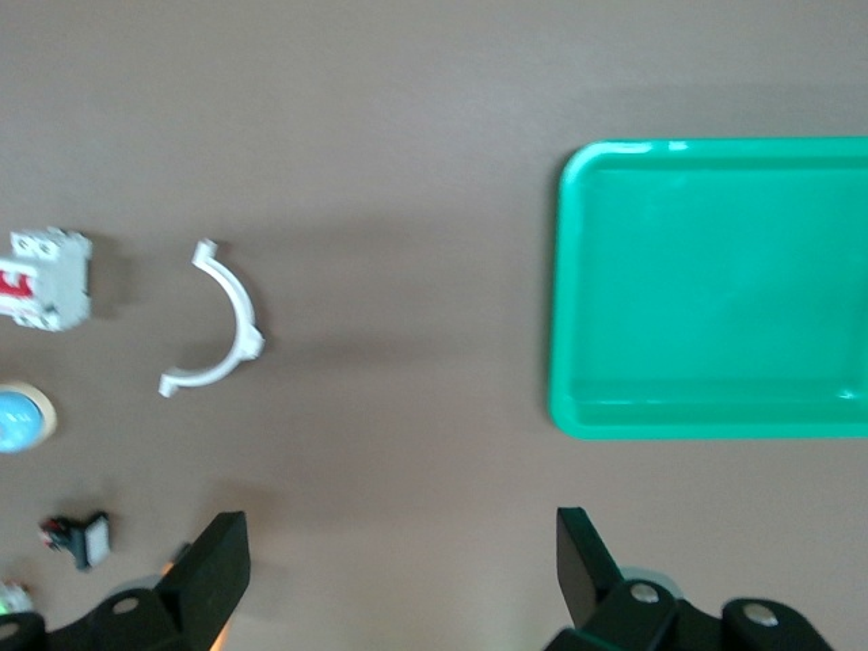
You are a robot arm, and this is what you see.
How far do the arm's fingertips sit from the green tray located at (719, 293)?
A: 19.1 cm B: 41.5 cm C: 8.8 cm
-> B
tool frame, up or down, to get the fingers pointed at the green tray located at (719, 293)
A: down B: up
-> B
